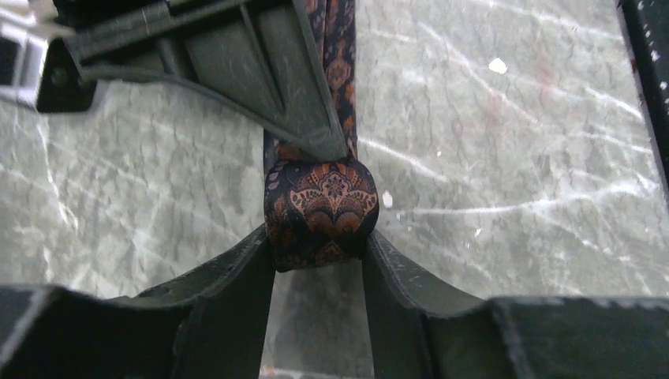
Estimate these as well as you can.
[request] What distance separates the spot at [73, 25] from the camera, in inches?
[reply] 5.3 in
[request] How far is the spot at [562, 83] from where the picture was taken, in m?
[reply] 0.191 m
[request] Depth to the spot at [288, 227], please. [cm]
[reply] 12.9 cm
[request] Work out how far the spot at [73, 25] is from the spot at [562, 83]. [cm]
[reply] 24.1 cm
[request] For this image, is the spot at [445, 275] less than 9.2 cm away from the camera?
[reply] No
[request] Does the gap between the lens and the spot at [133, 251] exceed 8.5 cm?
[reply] Yes
